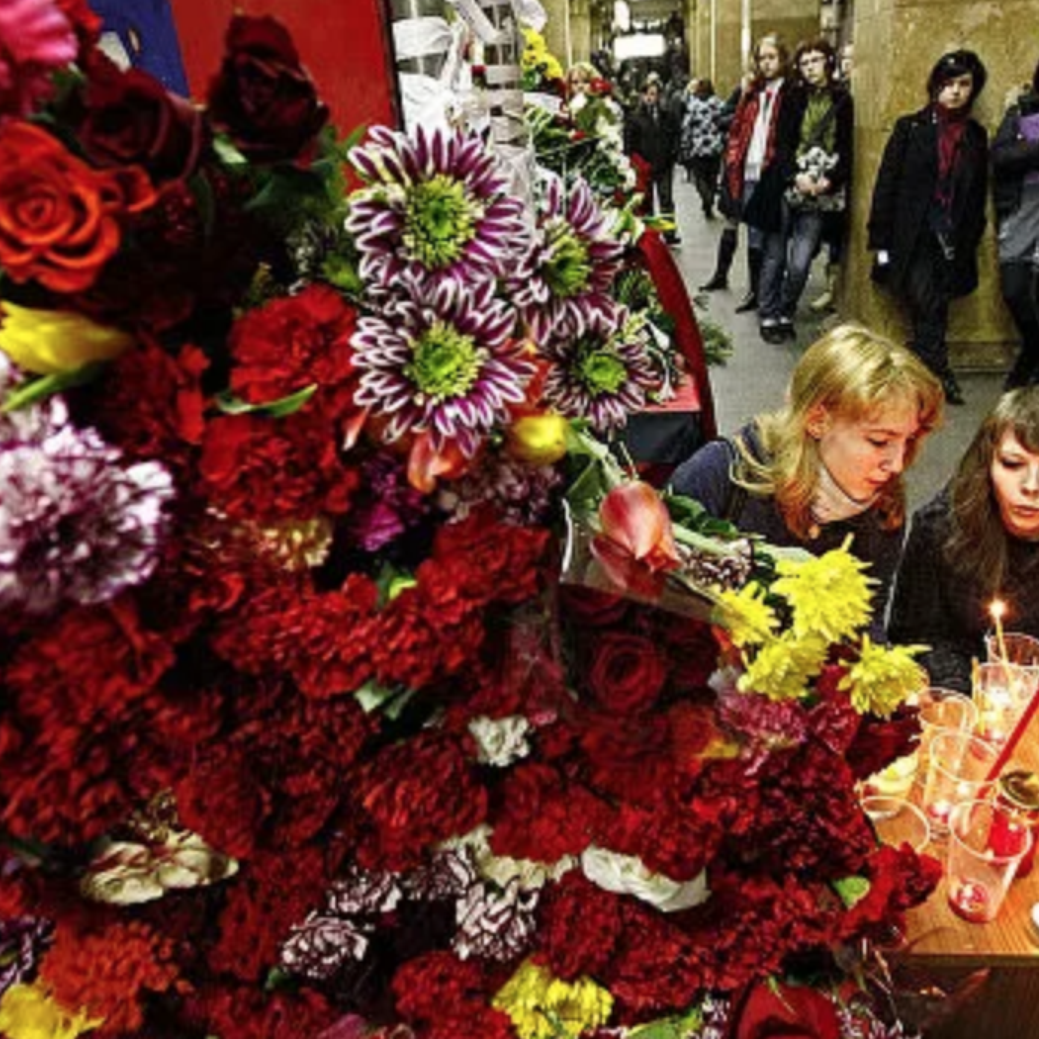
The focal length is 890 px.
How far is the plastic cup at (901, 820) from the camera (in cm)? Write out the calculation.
Edges: (863, 811), (931, 830)
True span ≈ 10.7 cm
Span in the image = √((931 − 863)² + (830 − 811)²) = 71 px
Depth = focal length × true span / span in the image = 890 × 10.7 / 71 = 134.1 cm
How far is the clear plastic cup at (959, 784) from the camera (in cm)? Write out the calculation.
Edges: (940, 728), (941, 835)
True span ≈ 16.5 cm
Span in the image = √((941 − 940)² + (835 − 728)²) = 107 px
Depth = focal length × true span / span in the image = 890 × 16.5 / 107 = 137.2 cm
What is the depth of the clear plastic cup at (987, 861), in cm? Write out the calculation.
Edges: (1006, 805), (953, 913)
True span ≈ 16.9 cm
Span in the image = √((1006 − 953)² + (913 − 805)²) = 120 px
Depth = focal length × true span / span in the image = 890 × 16.9 / 120 = 125.3 cm
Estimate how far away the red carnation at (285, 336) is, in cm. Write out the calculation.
Edges: (229, 344), (349, 344)
True span ≈ 8.4 cm
Span in the image = 349 − 229 = 120 px
Depth = focal length × true span / span in the image = 890 × 8.4 / 120 = 62.3 cm
